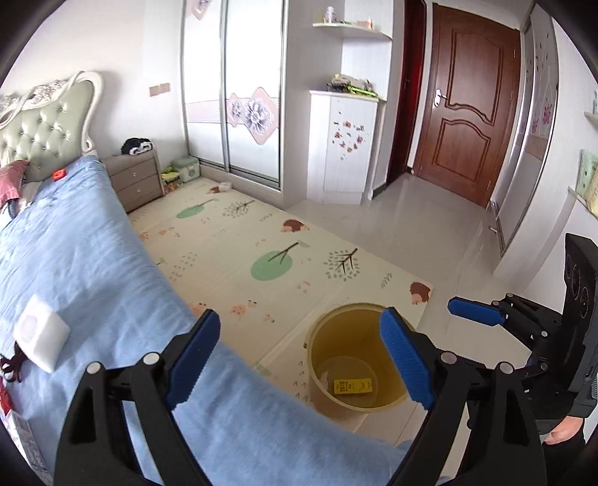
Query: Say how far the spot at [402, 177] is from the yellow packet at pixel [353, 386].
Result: 2113 mm
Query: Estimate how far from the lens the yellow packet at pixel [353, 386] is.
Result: 590 mm
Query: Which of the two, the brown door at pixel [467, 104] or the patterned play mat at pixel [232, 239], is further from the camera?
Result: The brown door
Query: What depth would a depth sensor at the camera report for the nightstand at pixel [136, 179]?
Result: 1304 mm
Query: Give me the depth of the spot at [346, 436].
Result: 155 mm
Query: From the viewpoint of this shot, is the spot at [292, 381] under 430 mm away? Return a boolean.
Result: False
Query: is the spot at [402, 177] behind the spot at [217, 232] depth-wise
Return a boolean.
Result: True
